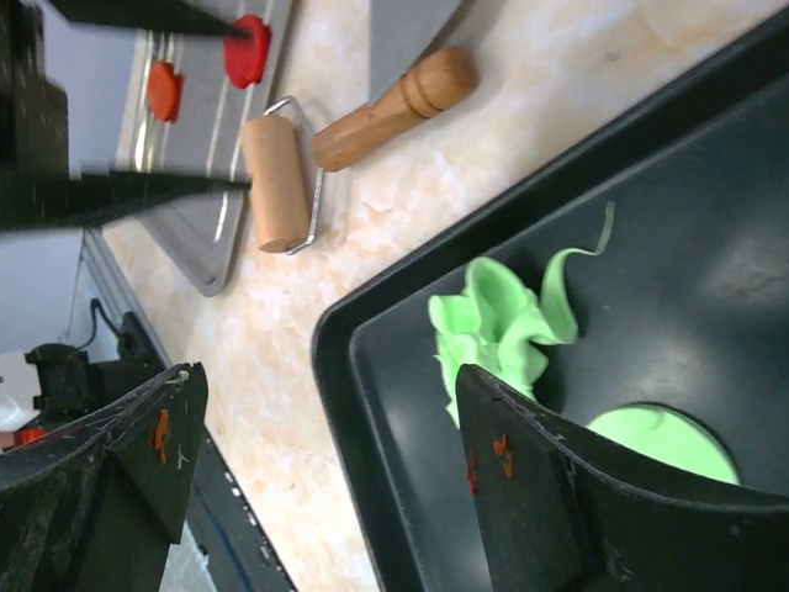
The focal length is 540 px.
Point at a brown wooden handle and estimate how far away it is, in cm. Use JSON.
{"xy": [438, 83], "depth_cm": 27.7}
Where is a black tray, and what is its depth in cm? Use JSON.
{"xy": [716, 296], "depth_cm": 21.1}
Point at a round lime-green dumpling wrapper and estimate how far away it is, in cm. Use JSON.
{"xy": [647, 428], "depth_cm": 22.7}
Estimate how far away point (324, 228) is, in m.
0.390
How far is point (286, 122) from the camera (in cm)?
39.4
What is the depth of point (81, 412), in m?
0.548
